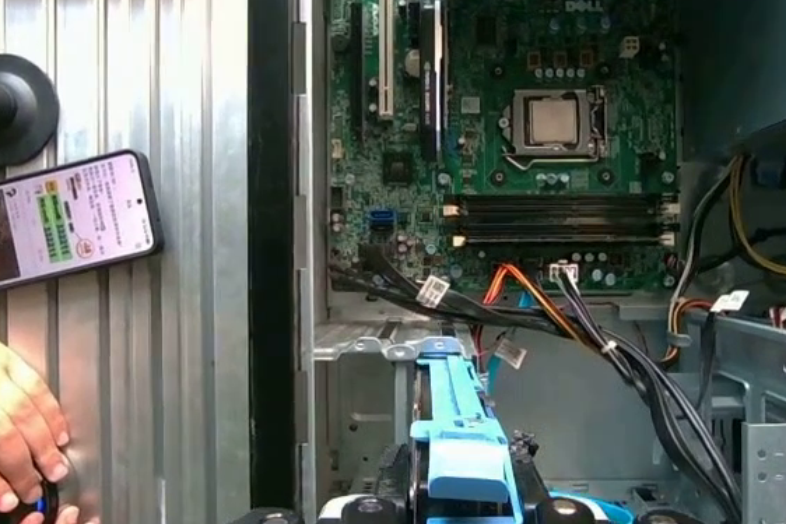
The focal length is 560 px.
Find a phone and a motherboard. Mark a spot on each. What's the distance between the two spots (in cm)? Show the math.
Phone: pixel (83, 215), depth ~ 39.9 cm
Motherboard: pixel (502, 119), depth ~ 38.6 cm
Offset in the image plane ~ 31.0 cm
Depth offset = 39.9 - 38.6 = 1.3 cm
Straight-line distance = sqrt(offset in the image plane**2 + depth offset**2) = sqrt(31.0**2 + 1.3**2) = 31.0 cm
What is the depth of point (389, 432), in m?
0.404
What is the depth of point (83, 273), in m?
0.406
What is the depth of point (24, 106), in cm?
40.4
